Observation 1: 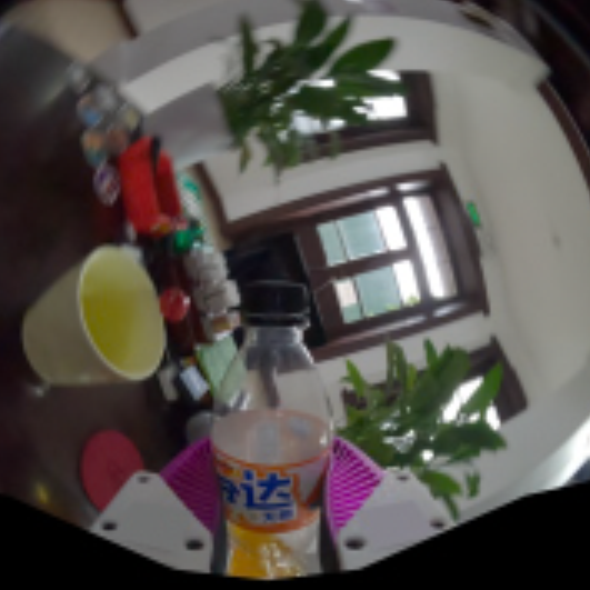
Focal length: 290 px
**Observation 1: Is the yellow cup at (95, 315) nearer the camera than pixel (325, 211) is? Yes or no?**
yes

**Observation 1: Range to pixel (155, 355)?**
About 20 cm from the camera.

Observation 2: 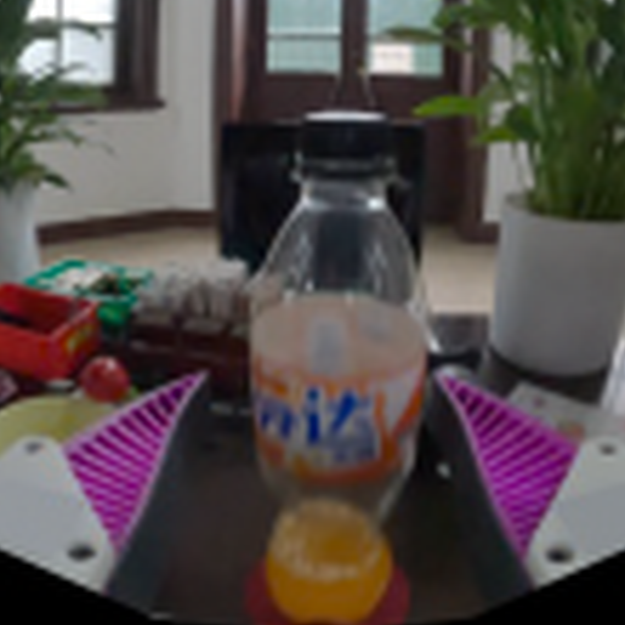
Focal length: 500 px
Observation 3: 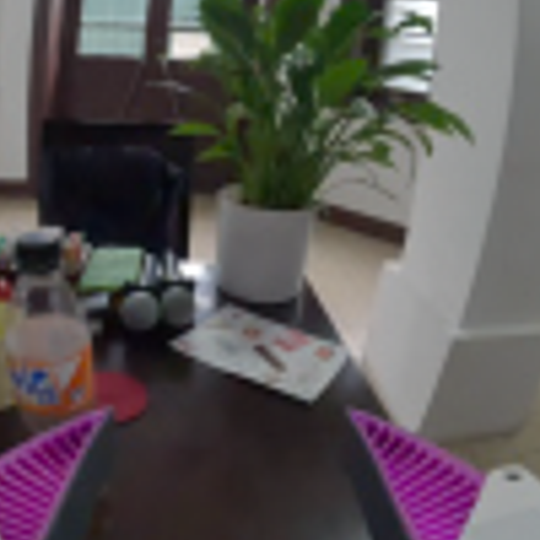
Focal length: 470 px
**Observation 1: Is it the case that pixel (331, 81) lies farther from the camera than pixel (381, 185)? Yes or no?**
no

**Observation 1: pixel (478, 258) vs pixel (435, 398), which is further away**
I'd go with pixel (478, 258).

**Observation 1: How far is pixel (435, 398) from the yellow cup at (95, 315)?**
The distance is about 54 cm.

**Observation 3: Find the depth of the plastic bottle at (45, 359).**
Depth: 28 cm.

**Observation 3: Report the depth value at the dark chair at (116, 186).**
About 115 cm from the camera.

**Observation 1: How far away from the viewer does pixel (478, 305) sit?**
The depth is 306 cm.

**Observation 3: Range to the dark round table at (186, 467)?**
43 cm from the camera.

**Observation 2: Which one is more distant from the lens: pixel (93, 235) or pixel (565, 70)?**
It would be pixel (93, 235).

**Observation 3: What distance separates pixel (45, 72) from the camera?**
It's about 294 cm away.

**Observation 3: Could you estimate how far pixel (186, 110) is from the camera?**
Somewhere near 358 cm.

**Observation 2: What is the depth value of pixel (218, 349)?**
Depth: 47 cm.

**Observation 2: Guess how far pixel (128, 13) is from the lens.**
It's about 282 cm away.

